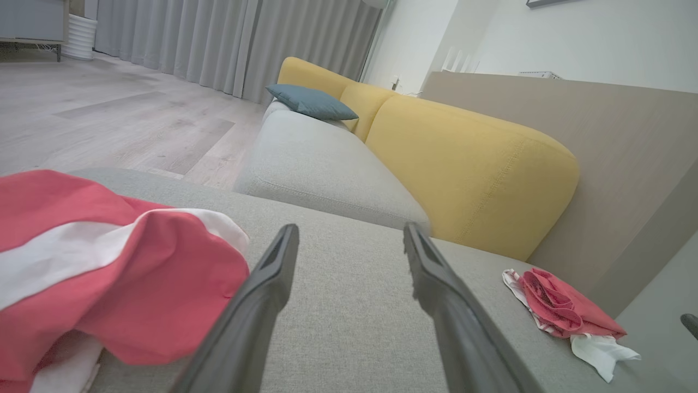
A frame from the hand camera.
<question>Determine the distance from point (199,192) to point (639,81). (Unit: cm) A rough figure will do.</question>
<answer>Approximately 141 cm.</answer>
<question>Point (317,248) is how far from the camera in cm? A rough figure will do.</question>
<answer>Close to 37 cm.</answer>
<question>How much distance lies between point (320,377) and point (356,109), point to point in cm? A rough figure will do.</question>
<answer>Looks like 202 cm.</answer>
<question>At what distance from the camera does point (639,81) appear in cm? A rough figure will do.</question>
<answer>88 cm.</answer>
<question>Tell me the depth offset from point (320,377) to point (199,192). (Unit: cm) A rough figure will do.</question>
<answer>by 20 cm</answer>
